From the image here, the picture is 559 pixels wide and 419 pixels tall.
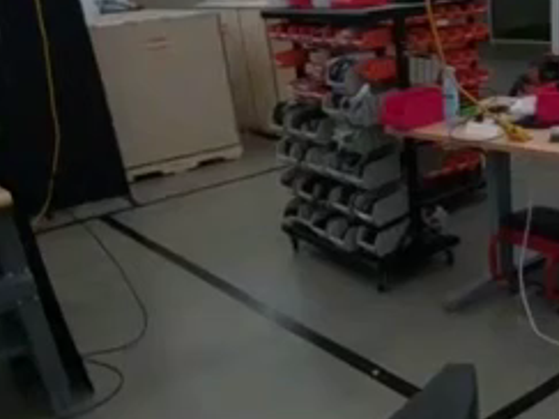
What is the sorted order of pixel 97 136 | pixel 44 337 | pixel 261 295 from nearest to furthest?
pixel 44 337, pixel 261 295, pixel 97 136

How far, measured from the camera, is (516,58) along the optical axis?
21.280 ft

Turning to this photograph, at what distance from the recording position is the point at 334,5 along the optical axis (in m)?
3.65

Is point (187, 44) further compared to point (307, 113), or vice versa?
point (187, 44)

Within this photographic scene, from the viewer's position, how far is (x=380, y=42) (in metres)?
3.51

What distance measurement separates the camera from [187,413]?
2.87 meters

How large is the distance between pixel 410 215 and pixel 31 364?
179.7 cm

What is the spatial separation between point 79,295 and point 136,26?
249.1cm

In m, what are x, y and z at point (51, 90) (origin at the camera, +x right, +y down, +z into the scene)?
(-1.443, -0.765, 5.514)

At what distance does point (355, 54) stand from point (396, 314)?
1.20 m

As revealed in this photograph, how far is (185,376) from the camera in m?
3.15

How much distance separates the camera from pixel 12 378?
329.5 cm

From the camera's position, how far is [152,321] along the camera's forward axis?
12.205ft

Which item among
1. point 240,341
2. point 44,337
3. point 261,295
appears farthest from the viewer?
point 261,295

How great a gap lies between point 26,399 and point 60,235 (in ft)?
7.09

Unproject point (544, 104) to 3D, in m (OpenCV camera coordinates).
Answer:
(1.091, -0.446, 2.992)

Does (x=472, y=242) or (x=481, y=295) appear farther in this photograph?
(x=472, y=242)

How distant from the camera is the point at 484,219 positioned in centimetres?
427.0

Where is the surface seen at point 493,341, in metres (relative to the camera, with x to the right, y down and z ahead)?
(0.883, 0.548, 2.984)

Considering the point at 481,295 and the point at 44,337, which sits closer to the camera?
the point at 44,337

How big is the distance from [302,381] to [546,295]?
1209mm

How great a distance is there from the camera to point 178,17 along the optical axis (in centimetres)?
606.7

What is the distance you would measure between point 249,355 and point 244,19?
3.90m
